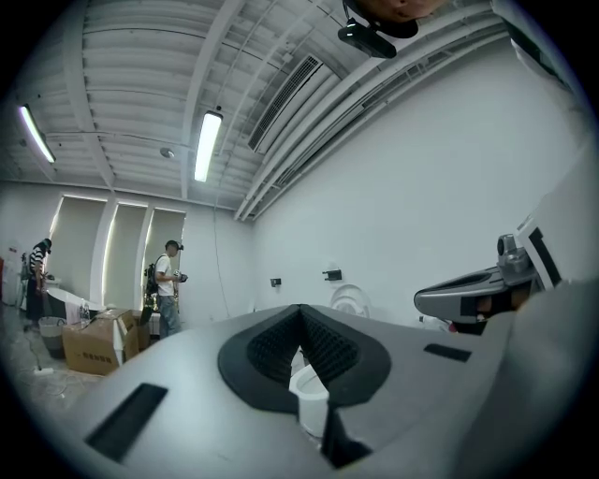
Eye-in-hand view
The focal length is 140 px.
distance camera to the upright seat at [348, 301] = 102 centimetres
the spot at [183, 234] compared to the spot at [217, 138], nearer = the spot at [217, 138]
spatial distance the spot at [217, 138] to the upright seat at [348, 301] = 244 centimetres
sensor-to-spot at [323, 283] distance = 148 centimetres
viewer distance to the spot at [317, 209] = 170 centimetres
